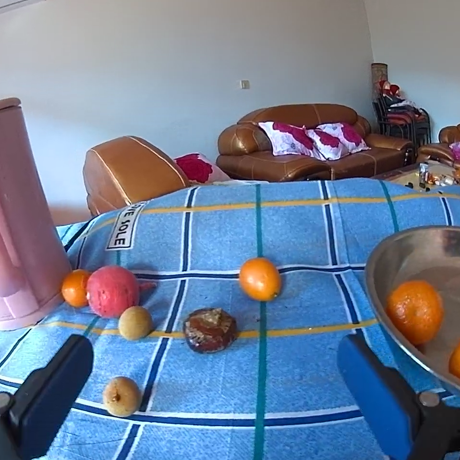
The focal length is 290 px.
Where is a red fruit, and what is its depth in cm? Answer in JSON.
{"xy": [112, 285], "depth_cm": 24.5}
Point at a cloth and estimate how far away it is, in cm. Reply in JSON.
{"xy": [248, 441], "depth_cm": 14.5}
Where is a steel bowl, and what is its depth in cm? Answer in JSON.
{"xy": [458, 255], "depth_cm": 24.2}
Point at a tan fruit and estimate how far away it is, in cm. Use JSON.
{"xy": [122, 396], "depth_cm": 16.3}
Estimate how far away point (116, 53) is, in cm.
187.3
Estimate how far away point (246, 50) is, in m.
2.38
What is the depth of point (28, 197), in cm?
24.8
